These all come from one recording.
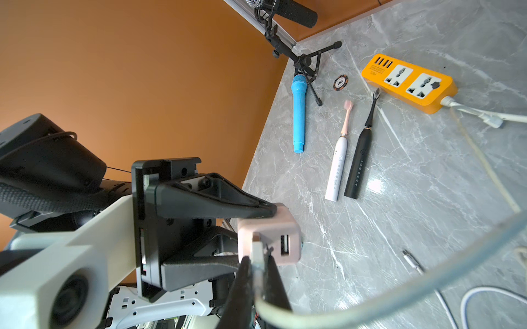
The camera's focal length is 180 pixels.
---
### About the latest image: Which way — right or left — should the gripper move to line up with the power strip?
right

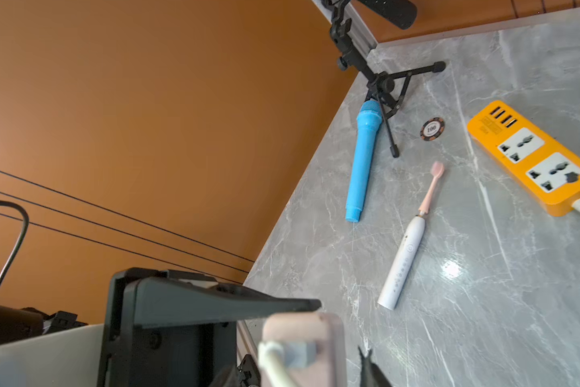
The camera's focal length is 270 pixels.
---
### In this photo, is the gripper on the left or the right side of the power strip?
left

